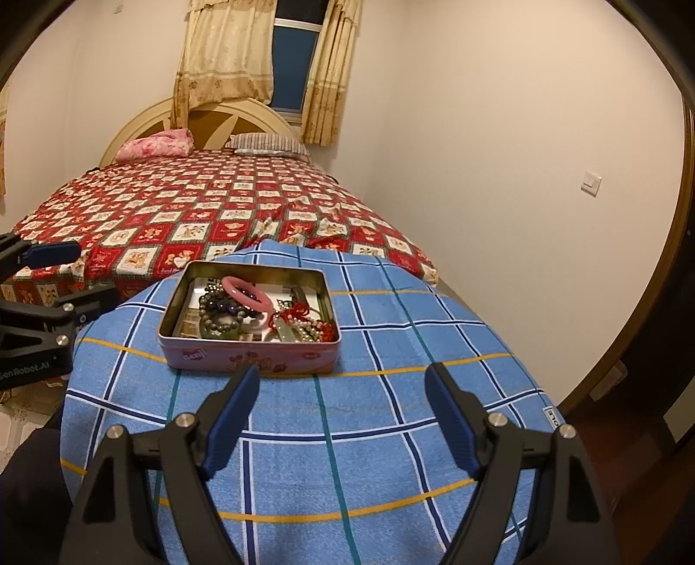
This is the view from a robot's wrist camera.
nearer to lens (pixel x=152, y=105 / pixel x=433, y=433): pixel x=433, y=433
nearer to lens (pixel x=492, y=292 / pixel x=292, y=416): pixel x=292, y=416
nearer to lens (pixel x=513, y=409 / pixel x=355, y=506): pixel x=355, y=506
pixel x=491, y=123 depth from viewpoint (inches): 42.8
pixel x=152, y=105 to pixel x=492, y=292 dist (inches): 111.1
pixel x=292, y=416–pixel x=513, y=409 distance (inches): 10.8
